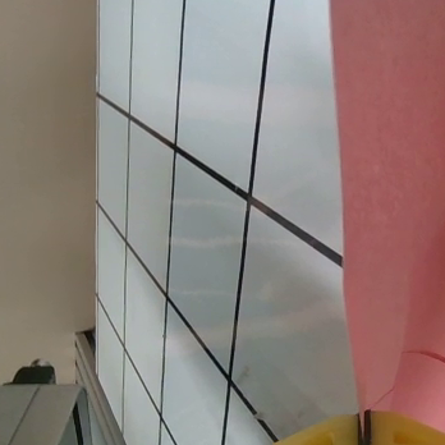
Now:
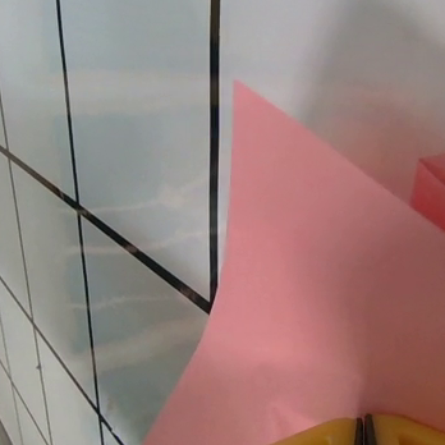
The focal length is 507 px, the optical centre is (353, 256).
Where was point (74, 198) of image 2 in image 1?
[246, 192]
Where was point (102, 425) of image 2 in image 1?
[231, 390]
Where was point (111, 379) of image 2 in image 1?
[252, 349]
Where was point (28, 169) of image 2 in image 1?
[195, 163]
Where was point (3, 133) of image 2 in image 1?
[172, 130]
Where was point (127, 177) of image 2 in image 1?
[313, 178]
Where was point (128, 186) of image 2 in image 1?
[312, 186]
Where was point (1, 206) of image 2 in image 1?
[153, 192]
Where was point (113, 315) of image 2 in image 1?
[268, 293]
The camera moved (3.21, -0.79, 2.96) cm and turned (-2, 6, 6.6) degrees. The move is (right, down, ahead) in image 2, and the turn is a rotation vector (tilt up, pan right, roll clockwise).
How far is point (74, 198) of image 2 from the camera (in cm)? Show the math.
Match in image 1: (246, 192)
Lens distortion: small
Without the rotation = (246, 192) rotated by (2, -6, -6.6) degrees = (181, 188)
Shift in x = 181 - 74 = 107 px
Pixels from centre = 181 - 353 = -172 px
Depth = (focal length * move right - pixels from centre * move ahead) / shift = (507 * 3.21 - (-172) * 2.96) / 107 = (1627.47 - (-509.12)) / 107 = 2136.59 / 107 = 20.0 cm
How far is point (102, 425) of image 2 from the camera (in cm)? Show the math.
Match in image 1: (231, 390)
Lens distortion: small
Without the rotation = (231, 390) rotated by (2, -6, -6.6) degrees = (190, 391)
Shift in x = 190 - 102 = 88 px
Pixels from centre = 190 - 353 = -163 px
Depth = (focal length * move right - pixels from centre * move ahead) / shift = (507 * 3.21 - (-163) * 2.96) / 88 = (1627.47 - (-482.48)) / 88 = 2109.95 / 88 = 24.0 cm
